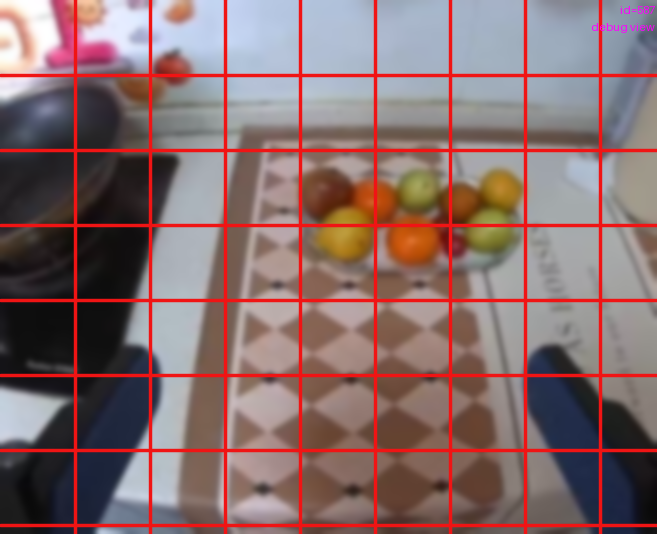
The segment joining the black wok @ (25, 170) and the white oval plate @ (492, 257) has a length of 650 mm.
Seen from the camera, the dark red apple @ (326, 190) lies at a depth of 578 mm.
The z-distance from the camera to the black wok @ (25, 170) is 613 mm.
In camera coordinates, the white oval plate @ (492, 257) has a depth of 582 mm.
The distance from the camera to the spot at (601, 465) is 77 mm.
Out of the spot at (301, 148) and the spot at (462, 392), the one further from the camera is the spot at (301, 148).
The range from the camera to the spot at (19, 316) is 543 mm.
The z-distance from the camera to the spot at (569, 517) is 525 mm.
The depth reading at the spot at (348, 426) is 477 mm.
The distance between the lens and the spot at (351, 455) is 458 mm.
